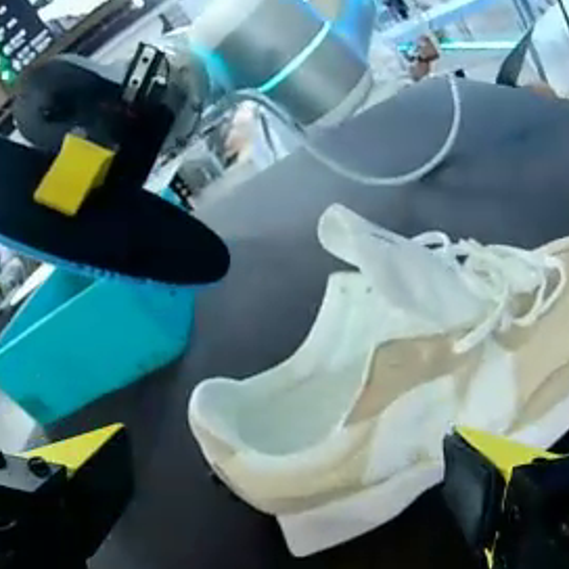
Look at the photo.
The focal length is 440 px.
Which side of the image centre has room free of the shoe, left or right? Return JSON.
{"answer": "left"}
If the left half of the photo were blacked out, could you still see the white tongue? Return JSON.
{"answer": "yes"}
